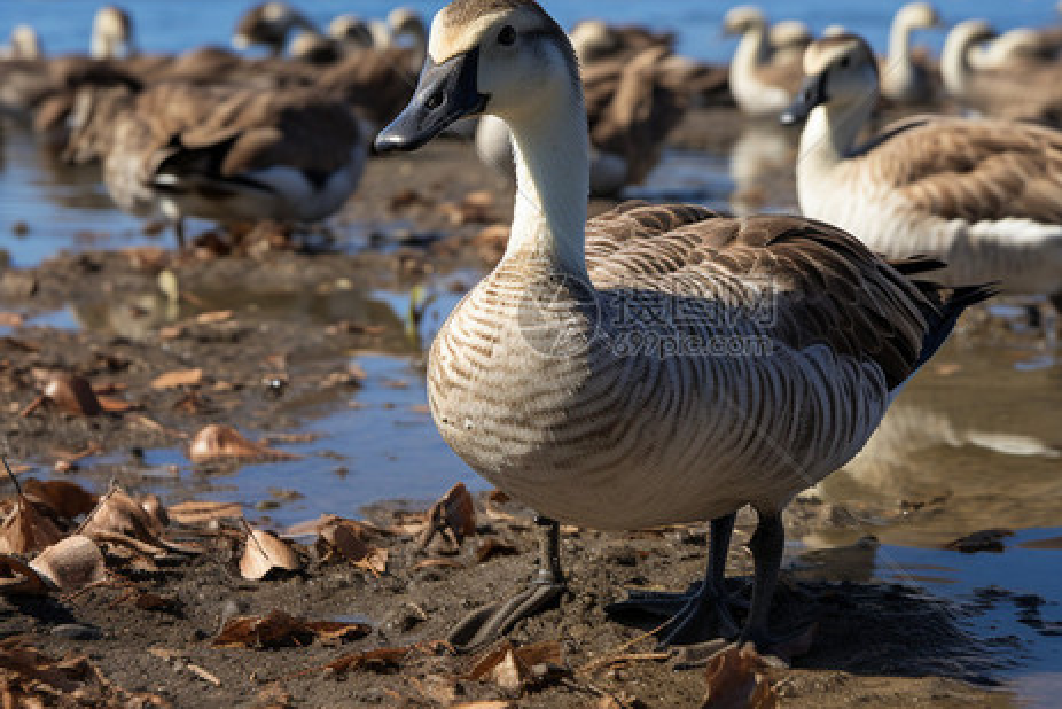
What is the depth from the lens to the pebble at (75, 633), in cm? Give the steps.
Edges: (50, 630), (102, 634)
Real size across the view ~ 15.2 cm
Size in pixels = sqrt((102 - 50)**2 + (634 - 630)**2) = 52 px
Focal length ~ 1470 px
Distance from the camera = focal length * real size / size in pixels = 1470 * 15.2 / 52 = 429.7 cm
